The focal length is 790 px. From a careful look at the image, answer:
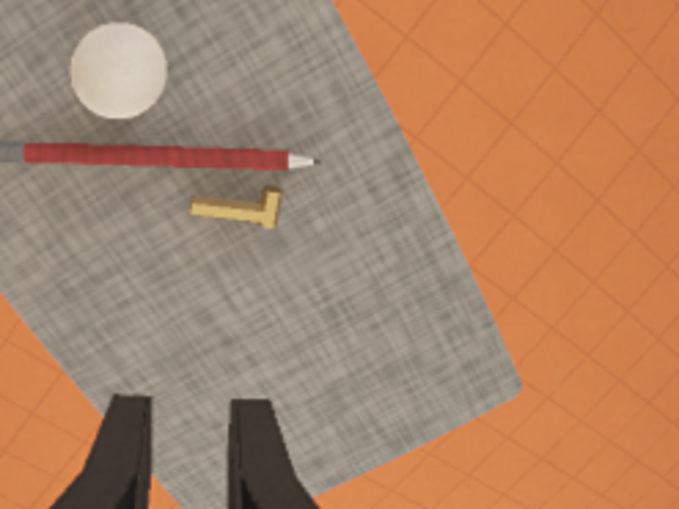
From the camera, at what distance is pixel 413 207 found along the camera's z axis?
14.91 inches

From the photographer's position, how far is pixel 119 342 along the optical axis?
38.5cm

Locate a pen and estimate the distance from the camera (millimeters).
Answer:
(149, 155), 335 millimeters

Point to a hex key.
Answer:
[240, 210]

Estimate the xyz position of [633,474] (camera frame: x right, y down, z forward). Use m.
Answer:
(0.201, 0.146, 0.494)

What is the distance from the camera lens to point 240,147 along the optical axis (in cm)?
35.1

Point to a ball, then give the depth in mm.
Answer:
(119,70), 288 mm

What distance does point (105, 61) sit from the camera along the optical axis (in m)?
0.29

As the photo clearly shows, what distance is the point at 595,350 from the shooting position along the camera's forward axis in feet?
1.44

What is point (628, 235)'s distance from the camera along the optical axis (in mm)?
408

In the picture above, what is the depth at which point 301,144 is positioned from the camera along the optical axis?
13.98 inches

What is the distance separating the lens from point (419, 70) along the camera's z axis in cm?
34.9
